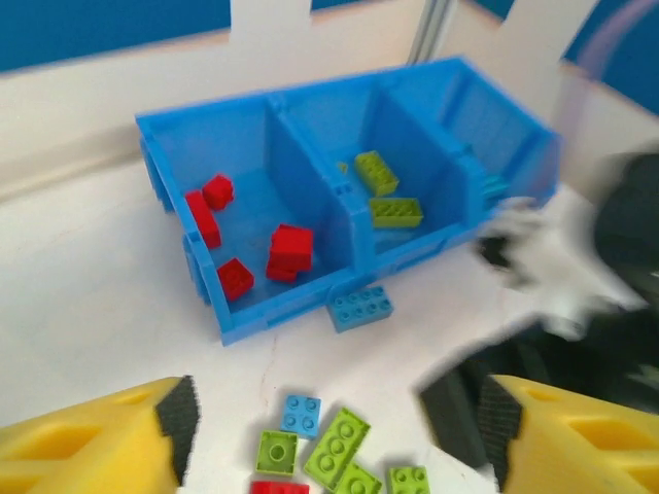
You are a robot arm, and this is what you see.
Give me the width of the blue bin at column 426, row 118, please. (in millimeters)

roughly 244 millimeters

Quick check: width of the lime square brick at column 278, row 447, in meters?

My estimate is 0.031 meters.

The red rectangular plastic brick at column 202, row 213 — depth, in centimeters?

About 44.8 centimeters from the camera.

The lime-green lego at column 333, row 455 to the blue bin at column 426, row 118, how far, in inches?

Just about 14.9 inches.

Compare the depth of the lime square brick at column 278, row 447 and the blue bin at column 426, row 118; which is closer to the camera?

The lime square brick, it seems.

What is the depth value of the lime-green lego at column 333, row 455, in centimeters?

About 34.8 centimeters from the camera.

